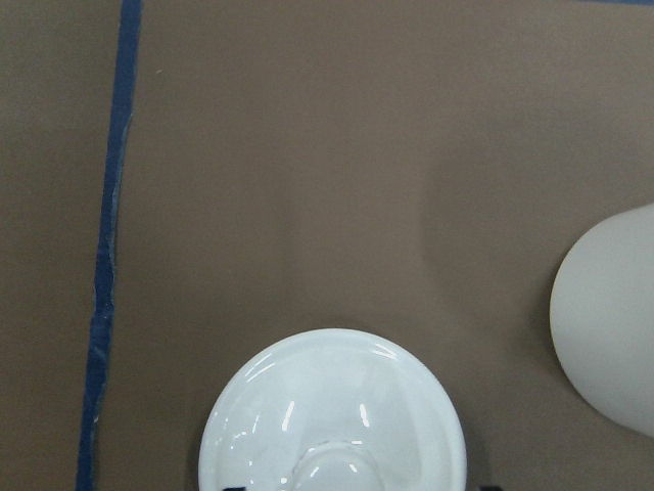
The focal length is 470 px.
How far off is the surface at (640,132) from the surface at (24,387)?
30.2 centimetres

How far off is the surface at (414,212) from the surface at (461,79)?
6.8 centimetres

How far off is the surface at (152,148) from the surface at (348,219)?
9.5 centimetres

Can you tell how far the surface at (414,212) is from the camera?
21.6 centimetres

